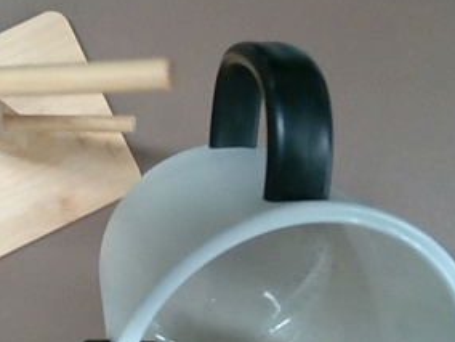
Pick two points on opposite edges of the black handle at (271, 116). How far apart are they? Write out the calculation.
Actual size ≈ 3.8 cm
Endpoints: (269, 199), (274, 44)
Size in pixels = √((274 − 269)² + (199 − 44)²) = 155 px
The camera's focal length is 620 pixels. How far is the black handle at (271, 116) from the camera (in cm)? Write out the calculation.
Distance from the camera = focal length × actual size / size in pixels = 620 × 3.8 / 155 = 15.2 cm
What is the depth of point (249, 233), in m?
0.134
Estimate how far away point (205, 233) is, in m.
0.139
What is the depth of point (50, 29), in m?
0.503
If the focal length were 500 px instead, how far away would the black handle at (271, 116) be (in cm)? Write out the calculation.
Distance from the camera = focal length × actual size / size in pixels = 500 × 3.8 / 155 = 12.3 cm
